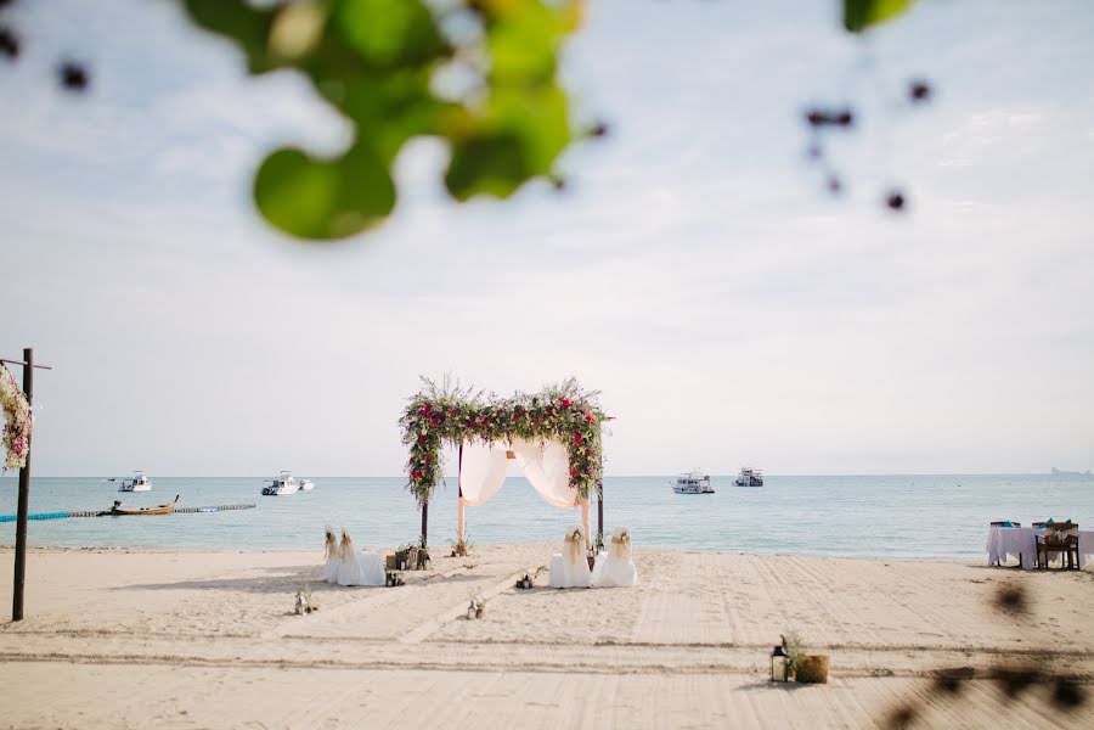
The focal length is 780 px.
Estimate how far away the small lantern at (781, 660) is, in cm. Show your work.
Edge pixels: (779, 643), (779, 682)
True span ≈ 39.1 cm
Span in pixels = 682 - 643 = 39 px
Depth = focal length * true span / span in pixels = 780 * 39.1 / 39 = 782.0 cm
